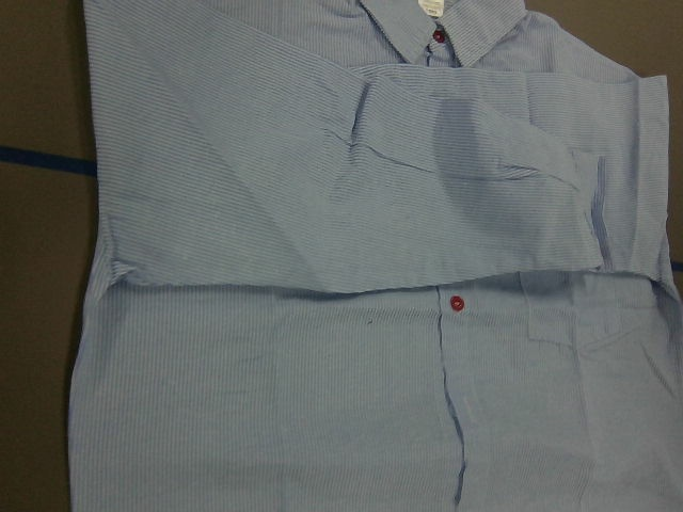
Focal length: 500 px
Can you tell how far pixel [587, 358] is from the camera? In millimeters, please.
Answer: roughly 450 millimeters
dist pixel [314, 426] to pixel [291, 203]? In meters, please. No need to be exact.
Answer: roughly 0.16 meters
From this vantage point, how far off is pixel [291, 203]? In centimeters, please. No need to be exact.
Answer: roughly 36 centimeters
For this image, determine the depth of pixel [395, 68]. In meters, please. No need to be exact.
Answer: roughly 0.41 meters
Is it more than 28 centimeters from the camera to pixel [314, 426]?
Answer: yes
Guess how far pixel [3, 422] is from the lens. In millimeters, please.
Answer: roughly 288 millimeters
